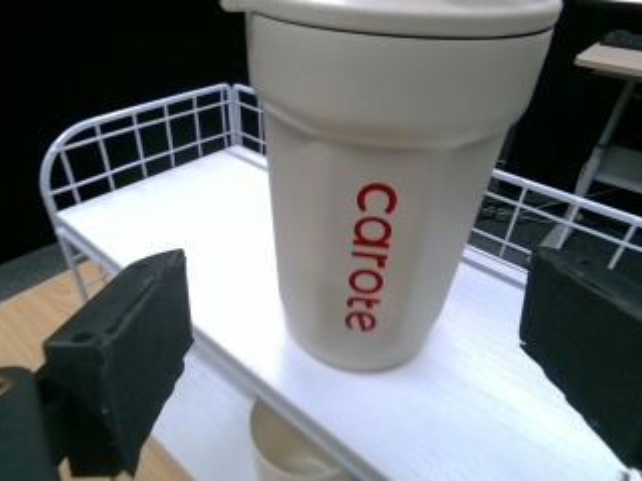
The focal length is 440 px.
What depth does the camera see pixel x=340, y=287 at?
156 millimetres
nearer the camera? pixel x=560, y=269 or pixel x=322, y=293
pixel x=560, y=269
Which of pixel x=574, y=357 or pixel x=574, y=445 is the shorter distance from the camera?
pixel x=574, y=357
